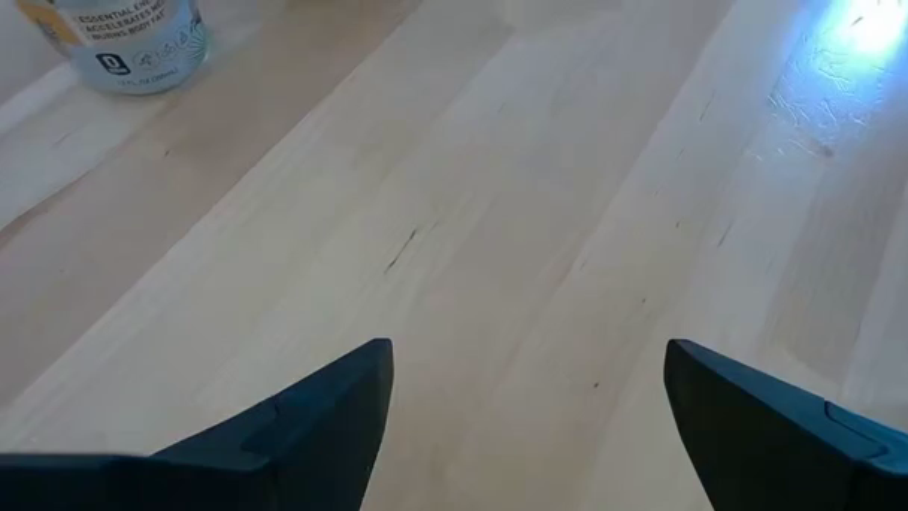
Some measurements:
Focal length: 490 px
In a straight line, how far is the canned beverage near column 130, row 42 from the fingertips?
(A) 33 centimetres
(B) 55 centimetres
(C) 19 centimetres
(C)
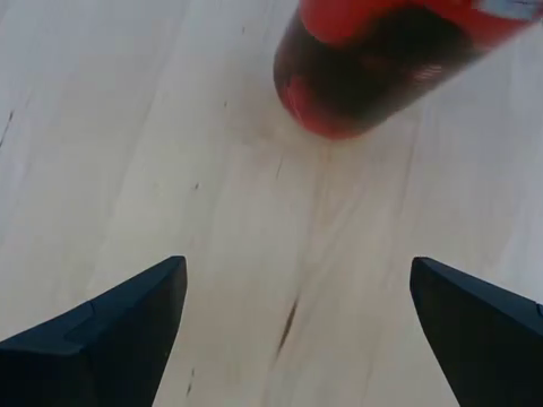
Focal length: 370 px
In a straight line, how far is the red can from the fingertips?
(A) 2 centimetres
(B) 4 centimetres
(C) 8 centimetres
(C)
